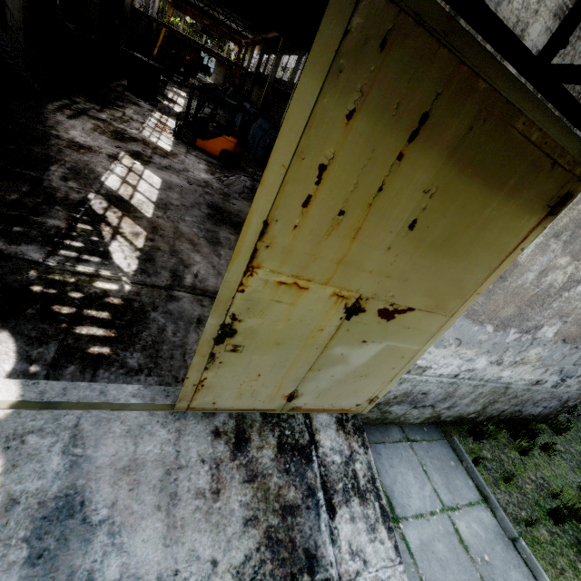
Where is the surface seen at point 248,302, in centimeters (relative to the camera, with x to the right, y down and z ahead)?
(-37, 11, 257)

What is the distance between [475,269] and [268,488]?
3282mm

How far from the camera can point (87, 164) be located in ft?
23.6

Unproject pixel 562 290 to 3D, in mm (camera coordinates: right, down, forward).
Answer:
(3504, -6, 3744)

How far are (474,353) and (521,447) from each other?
12.0 ft

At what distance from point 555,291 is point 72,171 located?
9.26 meters

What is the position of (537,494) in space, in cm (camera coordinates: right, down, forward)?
(456, 376, 536)

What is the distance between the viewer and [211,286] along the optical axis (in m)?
5.44

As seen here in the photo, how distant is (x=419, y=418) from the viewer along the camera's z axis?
17.3 ft

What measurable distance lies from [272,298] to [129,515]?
7.67ft

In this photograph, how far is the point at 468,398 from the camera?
5234 millimetres

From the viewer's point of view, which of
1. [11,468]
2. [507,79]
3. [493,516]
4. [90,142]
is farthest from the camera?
[90,142]

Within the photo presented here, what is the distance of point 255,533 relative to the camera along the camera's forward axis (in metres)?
2.95

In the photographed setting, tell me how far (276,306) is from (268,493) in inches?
86.0

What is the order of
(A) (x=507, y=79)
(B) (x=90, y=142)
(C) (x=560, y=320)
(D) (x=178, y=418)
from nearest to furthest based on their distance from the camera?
(A) (x=507, y=79), (D) (x=178, y=418), (C) (x=560, y=320), (B) (x=90, y=142)

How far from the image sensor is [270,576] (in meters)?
2.79

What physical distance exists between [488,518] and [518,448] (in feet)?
7.77

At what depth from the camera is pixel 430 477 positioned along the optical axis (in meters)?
4.62

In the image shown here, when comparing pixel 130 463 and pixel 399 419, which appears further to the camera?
pixel 399 419

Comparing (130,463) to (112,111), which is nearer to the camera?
(130,463)

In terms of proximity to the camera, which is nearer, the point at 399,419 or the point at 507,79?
the point at 507,79

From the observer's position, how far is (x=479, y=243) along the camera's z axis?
2.81 meters

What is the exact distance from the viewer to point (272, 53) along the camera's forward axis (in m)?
42.2
